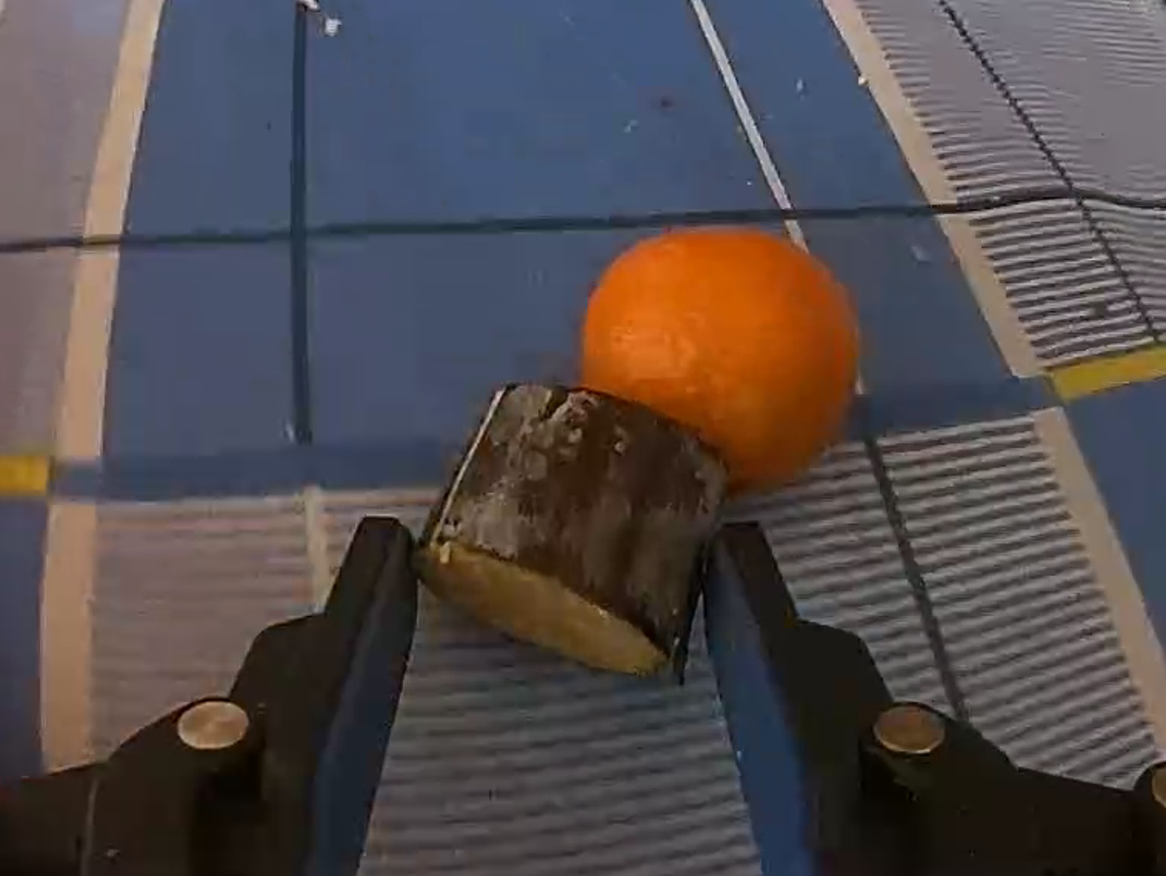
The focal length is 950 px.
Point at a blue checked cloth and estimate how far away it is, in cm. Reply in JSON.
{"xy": [285, 26], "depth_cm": 20.2}
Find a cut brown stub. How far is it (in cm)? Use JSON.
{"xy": [576, 519], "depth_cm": 10.9}
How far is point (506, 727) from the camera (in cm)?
12.4
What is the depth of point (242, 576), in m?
0.131
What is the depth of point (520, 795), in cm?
11.8
